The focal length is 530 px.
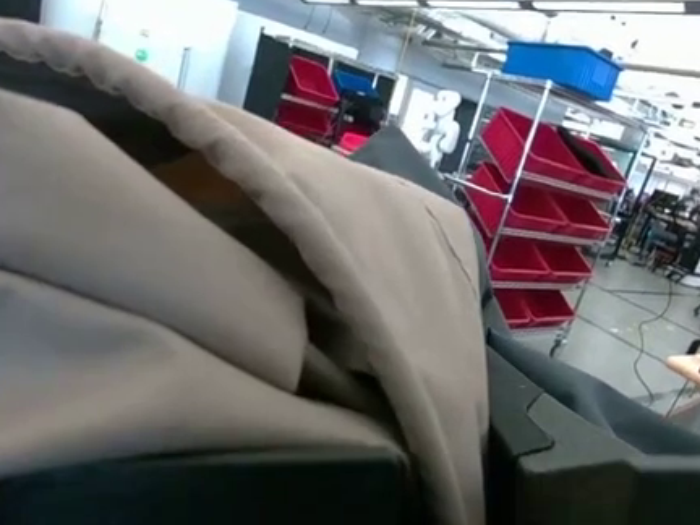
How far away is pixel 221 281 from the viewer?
0.217ft

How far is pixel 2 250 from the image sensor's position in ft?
0.194

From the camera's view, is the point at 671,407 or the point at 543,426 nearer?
the point at 543,426

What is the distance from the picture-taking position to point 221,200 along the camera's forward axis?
0.071 meters

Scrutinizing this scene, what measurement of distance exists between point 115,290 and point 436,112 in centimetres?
342.3

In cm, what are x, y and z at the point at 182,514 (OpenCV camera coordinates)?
(-1.1, 1.7, 3.7)

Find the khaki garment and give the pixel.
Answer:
[443, 430]

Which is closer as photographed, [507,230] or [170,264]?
[170,264]

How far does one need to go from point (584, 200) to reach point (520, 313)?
81.8 centimetres

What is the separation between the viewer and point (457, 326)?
0.081 meters

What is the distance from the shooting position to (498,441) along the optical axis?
6.4 cm

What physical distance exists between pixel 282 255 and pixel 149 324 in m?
0.019

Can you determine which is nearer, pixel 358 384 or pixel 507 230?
pixel 358 384

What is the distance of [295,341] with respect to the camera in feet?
0.224

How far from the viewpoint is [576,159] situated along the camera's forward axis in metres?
3.056

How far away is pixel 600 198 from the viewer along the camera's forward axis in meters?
3.266

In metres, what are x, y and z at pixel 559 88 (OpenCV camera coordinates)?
(1.092, -0.905, 2.662)

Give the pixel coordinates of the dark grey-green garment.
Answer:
(613,430)
